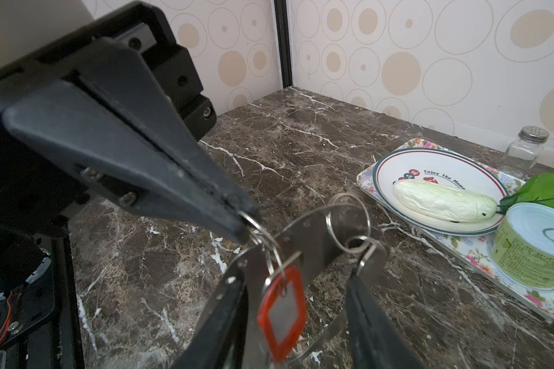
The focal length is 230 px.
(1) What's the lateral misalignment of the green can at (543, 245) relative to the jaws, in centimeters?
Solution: 26.6 centimeters right
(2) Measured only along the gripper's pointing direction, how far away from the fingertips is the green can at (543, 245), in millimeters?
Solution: 126 millimeters
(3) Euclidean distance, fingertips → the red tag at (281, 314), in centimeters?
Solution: 1.2 centimeters
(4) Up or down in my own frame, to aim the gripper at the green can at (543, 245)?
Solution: down
